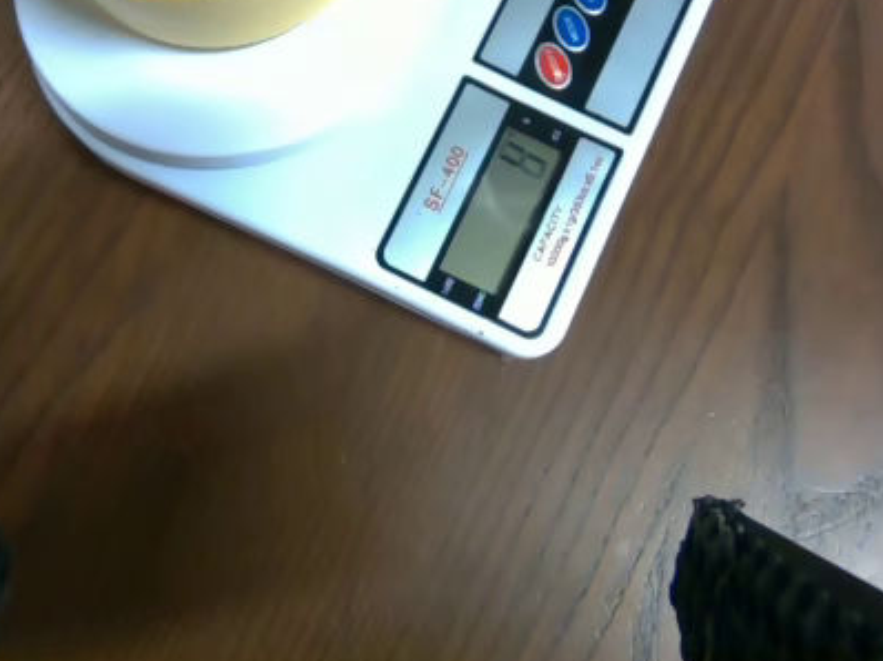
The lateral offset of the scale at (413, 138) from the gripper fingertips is 2.1 cm right.
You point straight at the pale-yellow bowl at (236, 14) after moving 2.9 cm left and 5.5 cm up.
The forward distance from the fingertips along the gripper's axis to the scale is 15.4 cm.
